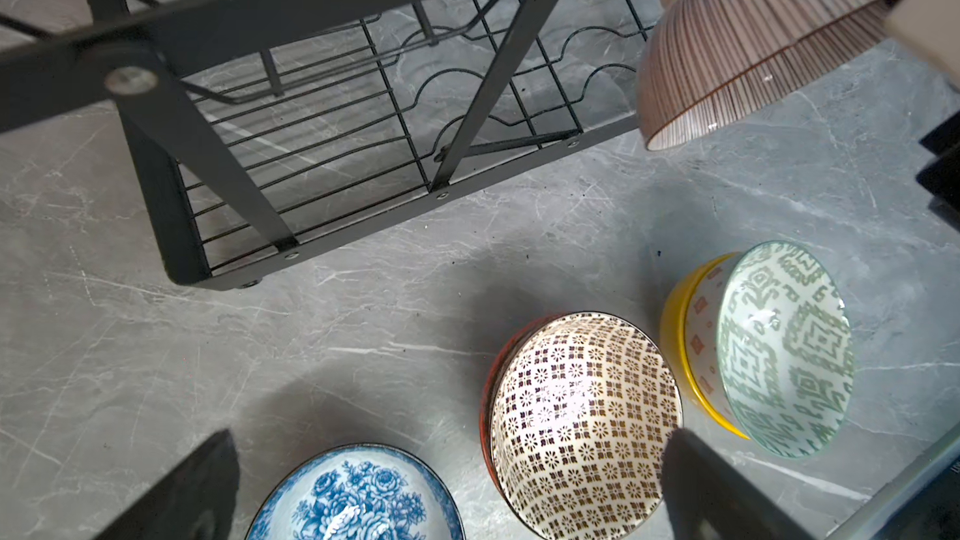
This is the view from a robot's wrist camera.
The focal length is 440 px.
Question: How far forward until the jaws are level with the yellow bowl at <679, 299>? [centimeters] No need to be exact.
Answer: 17 cm

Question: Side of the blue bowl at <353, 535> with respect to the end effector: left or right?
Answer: left

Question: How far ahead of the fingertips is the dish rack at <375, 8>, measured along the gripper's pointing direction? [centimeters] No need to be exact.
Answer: 4 cm

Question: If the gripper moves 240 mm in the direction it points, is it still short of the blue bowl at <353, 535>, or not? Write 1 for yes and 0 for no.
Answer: 0

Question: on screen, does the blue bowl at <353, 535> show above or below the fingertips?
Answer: below

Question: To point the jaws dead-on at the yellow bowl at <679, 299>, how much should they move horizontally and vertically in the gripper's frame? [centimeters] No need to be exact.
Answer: 15 cm to the right, 10 cm down

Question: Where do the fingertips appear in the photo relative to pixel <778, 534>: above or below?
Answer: above

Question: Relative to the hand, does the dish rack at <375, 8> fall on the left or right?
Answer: left

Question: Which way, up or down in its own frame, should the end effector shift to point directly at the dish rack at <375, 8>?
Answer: up

